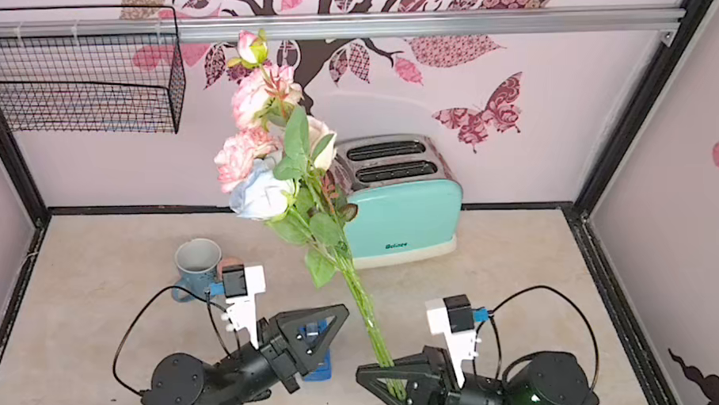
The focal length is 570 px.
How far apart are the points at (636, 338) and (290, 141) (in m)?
0.90
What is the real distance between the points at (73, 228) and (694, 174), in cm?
112.5
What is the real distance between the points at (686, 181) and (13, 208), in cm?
121.8
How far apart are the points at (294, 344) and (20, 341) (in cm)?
61.8
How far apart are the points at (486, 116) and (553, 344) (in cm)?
45.4
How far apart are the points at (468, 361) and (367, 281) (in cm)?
49.1
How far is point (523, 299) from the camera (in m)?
0.59
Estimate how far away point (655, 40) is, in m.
1.00
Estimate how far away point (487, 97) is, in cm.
109.8
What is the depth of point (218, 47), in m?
1.00
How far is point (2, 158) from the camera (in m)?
1.11
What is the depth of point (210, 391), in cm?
56.4
